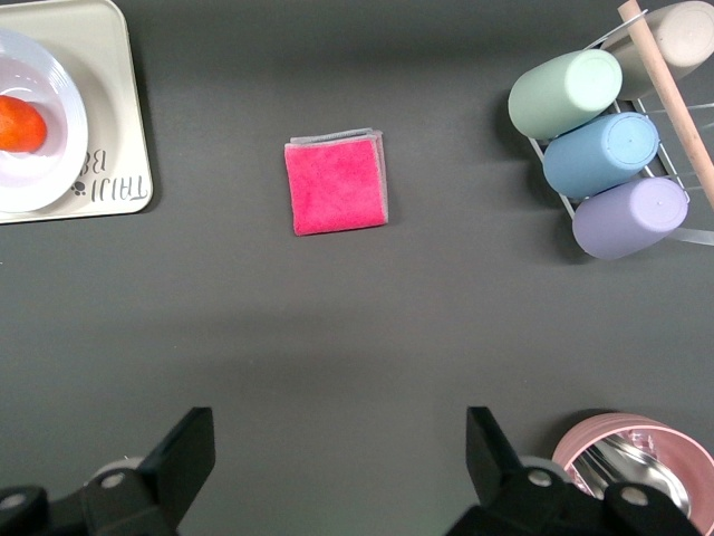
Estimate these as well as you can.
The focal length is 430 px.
Can you tell me whether the point at (59, 455) or the point at (61, 136) is closer to the camera? the point at (61, 136)
what depth is the point at (414, 516) at approximately 63.1 cm
From this vantage point, how far off is the point at (100, 309)? approximately 61.3 cm
What's the camera's distance to the point at (285, 170)? approximately 55.9 cm
Distance of the point at (671, 366) from the lens? approximately 57.2 cm
What's the distance to the point at (257, 238) from the camera position? approximately 57.7 cm
